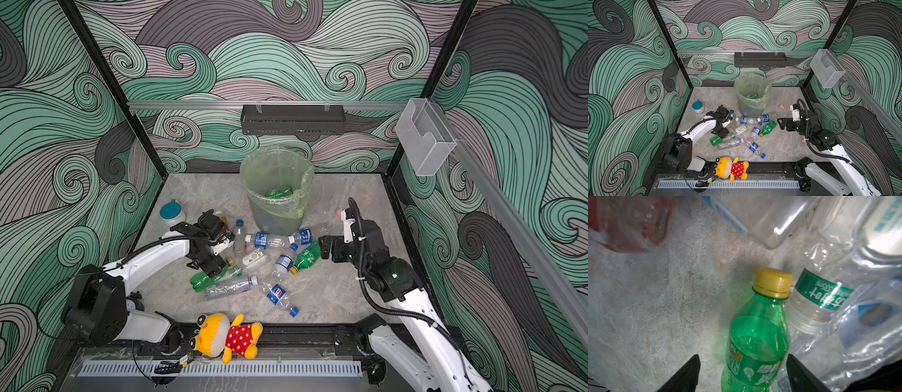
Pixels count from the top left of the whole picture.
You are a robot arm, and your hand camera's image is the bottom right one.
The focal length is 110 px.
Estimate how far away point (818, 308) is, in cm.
8.9
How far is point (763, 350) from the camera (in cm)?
8.8
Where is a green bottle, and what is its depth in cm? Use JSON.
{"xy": [757, 340], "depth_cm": 9.0}
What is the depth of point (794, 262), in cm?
11.6
